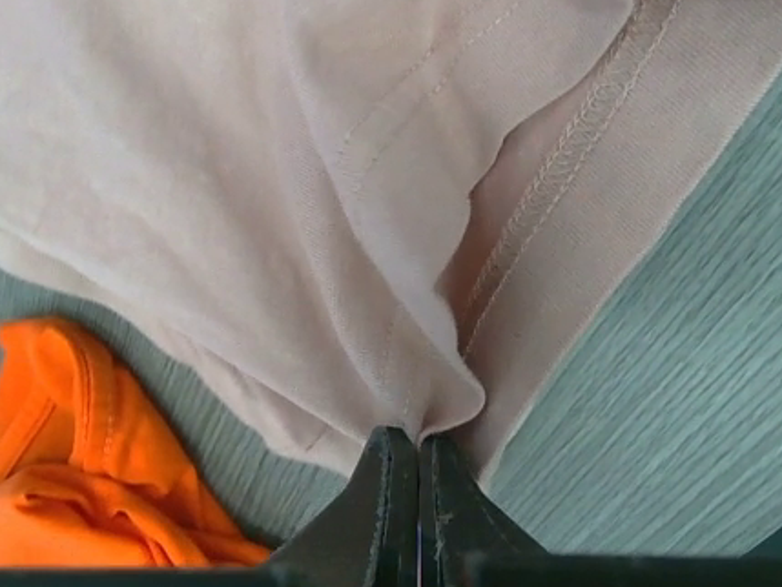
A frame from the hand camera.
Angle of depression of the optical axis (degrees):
56
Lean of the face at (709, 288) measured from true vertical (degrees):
90
